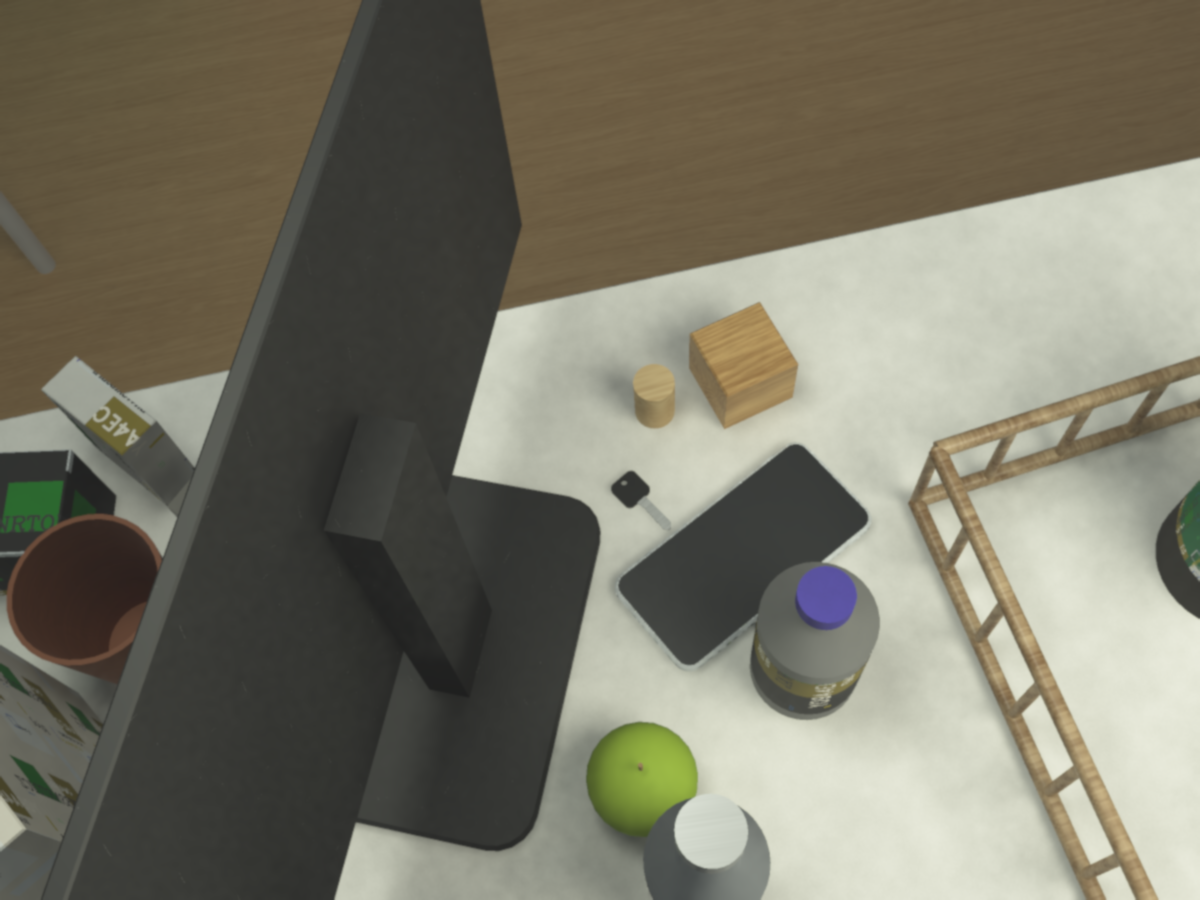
Between the bottle @ x=812, y=639 and the key @ x=638, y=496, the object deeper in the scene is the key.
The 3D distance between the monitor @ x=349, y=529 and the key @ x=638, y=496 comes to 324 millimeters.
The monitor @ x=349, y=529 appears at a camera distance of 579 millimeters.
The phone @ x=739, y=554 is at a depth of 852 millimeters.
